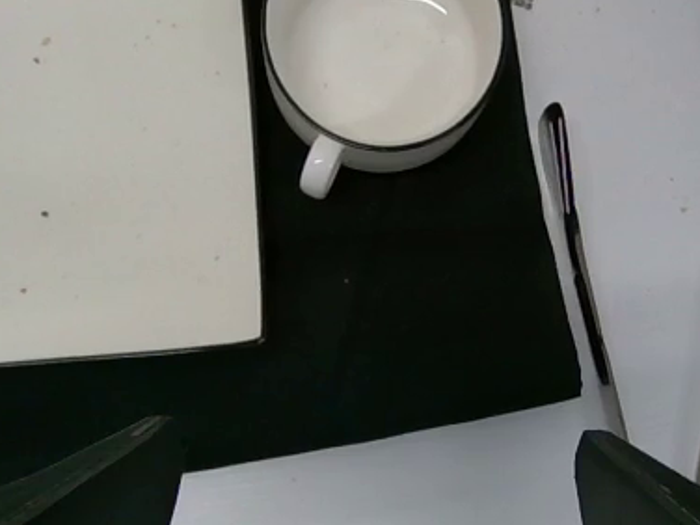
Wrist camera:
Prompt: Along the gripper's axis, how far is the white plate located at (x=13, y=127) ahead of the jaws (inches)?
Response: About 8.5 inches

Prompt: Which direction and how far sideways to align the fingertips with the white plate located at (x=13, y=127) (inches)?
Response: 7.0 inches left

